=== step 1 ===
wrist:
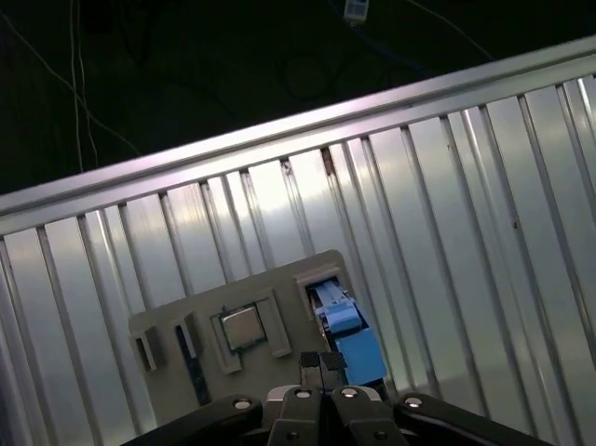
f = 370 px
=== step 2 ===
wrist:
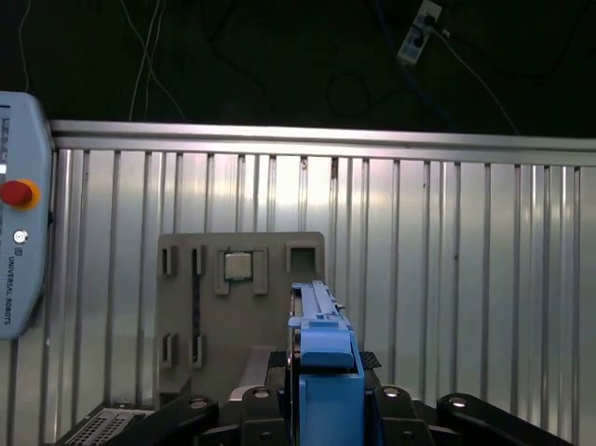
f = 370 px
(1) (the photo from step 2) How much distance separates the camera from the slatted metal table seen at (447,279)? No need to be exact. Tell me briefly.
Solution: Depth: 19 in.
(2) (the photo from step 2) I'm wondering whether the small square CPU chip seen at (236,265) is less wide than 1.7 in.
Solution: Yes.
